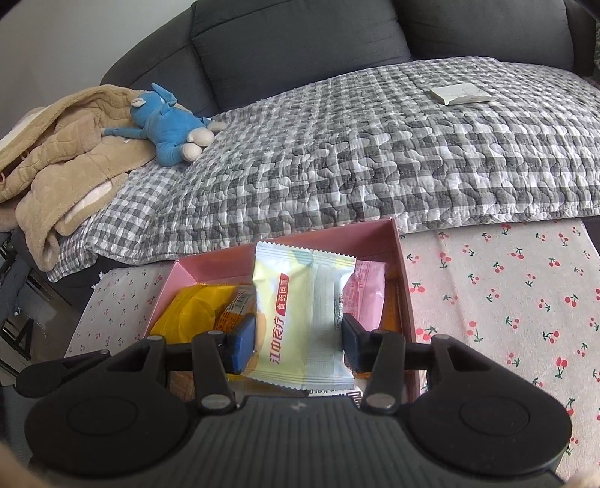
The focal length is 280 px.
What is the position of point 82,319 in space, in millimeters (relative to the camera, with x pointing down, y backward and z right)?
(122, -403, -409)

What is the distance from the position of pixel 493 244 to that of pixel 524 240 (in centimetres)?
4.0

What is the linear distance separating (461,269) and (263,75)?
0.676m

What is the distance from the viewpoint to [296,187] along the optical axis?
0.322 m

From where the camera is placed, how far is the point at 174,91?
713 millimetres

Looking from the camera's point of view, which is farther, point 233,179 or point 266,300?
point 233,179

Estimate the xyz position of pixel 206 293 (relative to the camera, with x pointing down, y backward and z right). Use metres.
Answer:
(0.039, -0.274, -0.094)

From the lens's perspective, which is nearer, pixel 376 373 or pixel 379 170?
pixel 376 373

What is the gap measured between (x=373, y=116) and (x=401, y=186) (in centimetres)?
13.6

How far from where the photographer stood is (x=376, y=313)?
184 mm

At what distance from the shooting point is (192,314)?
0.251 m

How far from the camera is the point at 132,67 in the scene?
2.348ft

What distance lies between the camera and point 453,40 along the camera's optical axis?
0.464m

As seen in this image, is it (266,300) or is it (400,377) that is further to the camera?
(266,300)

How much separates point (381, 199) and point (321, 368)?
200 mm

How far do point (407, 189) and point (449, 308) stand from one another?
12.6cm

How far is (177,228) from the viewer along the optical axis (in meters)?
0.387

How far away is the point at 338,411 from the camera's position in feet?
0.174

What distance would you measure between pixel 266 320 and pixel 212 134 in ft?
1.818

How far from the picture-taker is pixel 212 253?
0.997 ft

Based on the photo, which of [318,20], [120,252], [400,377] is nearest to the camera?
[400,377]

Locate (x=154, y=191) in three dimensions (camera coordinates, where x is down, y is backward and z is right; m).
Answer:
(-0.138, -0.535, -0.308)

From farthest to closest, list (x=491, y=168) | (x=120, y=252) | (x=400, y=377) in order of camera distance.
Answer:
(x=120, y=252)
(x=491, y=168)
(x=400, y=377)
